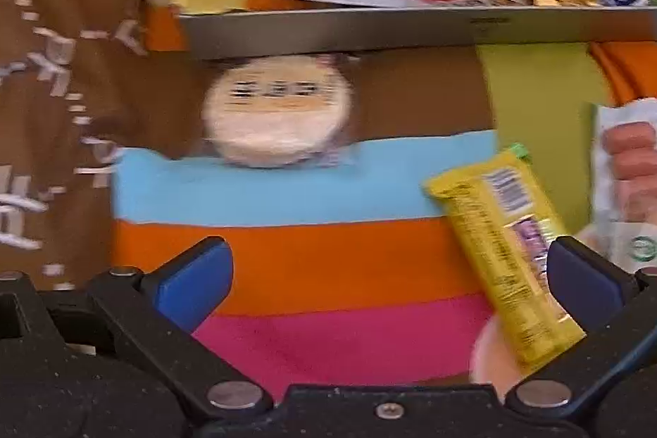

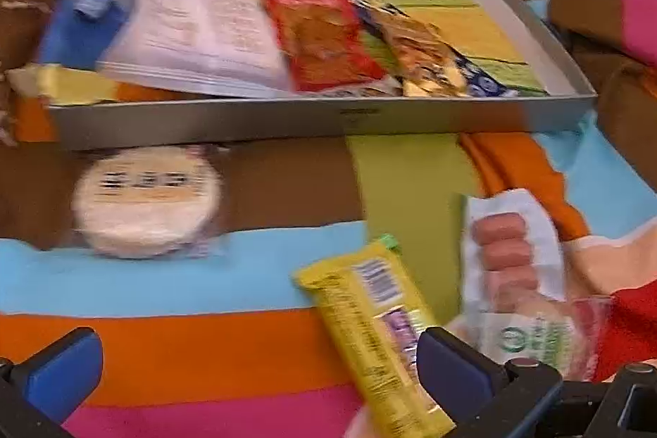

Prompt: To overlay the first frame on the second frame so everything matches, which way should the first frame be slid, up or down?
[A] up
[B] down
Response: B

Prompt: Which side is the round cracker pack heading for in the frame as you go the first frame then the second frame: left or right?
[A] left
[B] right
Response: A

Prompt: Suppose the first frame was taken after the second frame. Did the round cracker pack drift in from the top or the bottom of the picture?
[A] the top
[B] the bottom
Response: B

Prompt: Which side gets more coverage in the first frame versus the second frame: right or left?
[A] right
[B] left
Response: B

